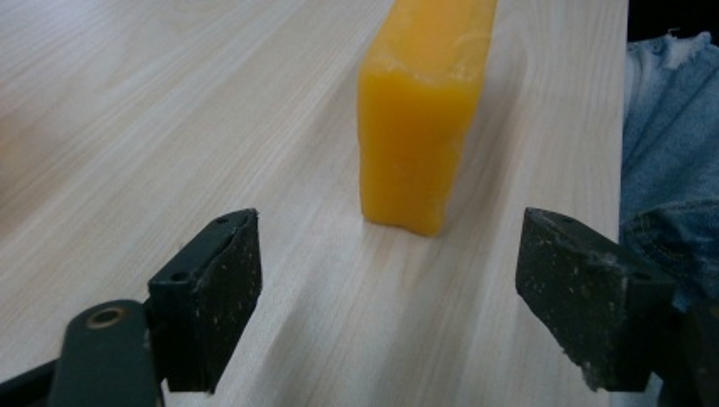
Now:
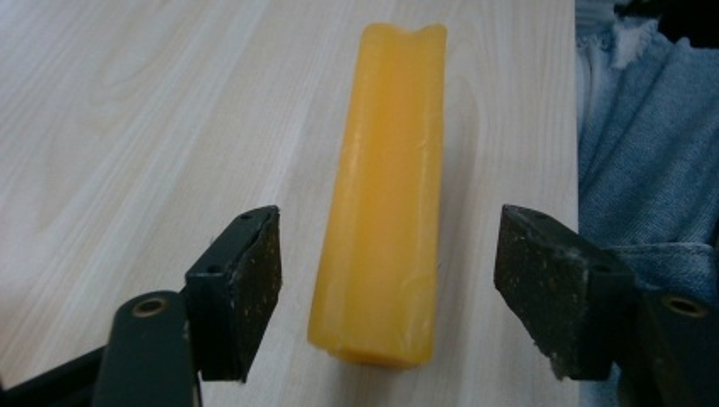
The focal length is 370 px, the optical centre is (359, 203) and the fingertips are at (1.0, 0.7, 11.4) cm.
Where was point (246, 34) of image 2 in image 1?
out of view
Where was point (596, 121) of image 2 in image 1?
[643, 108]
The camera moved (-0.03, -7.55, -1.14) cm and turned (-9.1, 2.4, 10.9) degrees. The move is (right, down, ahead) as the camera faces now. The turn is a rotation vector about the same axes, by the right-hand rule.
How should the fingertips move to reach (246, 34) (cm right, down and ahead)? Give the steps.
In image 1: out of view, so can't triangulate
Estimated depth: about 23.3 cm
Right of the camera: about -7.2 cm
Down from the camera: about -10.8 cm
From the fingertips = (right, down, depth) - fingertips = (-7.2, -10.8, 23.3) - (1.0, 0.7, 11.4) = (-8.2, -11.5, 11.9) cm
Between the fingers? no
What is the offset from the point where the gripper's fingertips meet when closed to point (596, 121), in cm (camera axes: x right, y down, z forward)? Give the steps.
In image 1: (643, 108)
Lens distortion: small
Corrected for the turn = (643, 108) rotated by (9.1, -2.4, -10.9) degrees = (608, -7)
Parallax in y = -7 - 121 = -128 px
Pixels from centre = -7 - 203 = -210 px
Depth = (focal length * move down - pixels from centre * move ahead) / parallax = (370 * (-7.55) - (-210) * (-1.14)) / (-128) = (-2793.5 - 239.4) / (-128) = -3032.9 / (-128) = 23.7 cm
Right of the camera: about 15.3 cm
Down from the camera: about -5.4 cm
From the fingertips = (right, down, depth) - fingertips = (15.3, -5.4, 23.7) - (1.0, 0.7, 11.4) = (14.3, -6.1, 12.3) cm
Between the fingers? no
